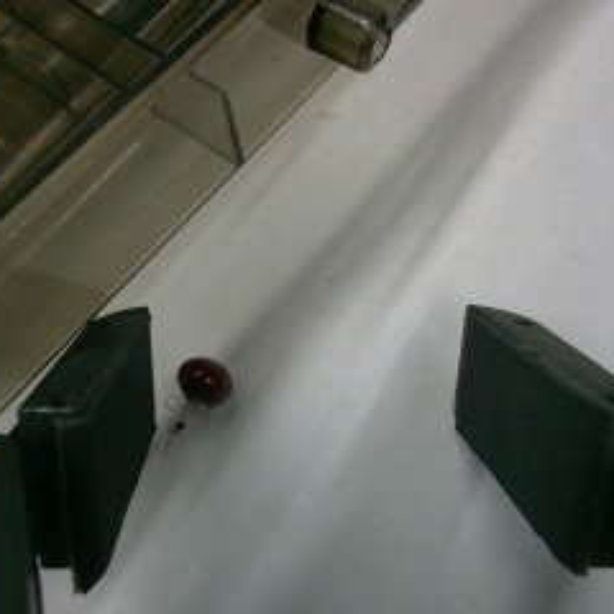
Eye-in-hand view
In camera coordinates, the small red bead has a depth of 11.1 centimetres.
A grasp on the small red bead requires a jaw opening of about 1.1 centimetres.
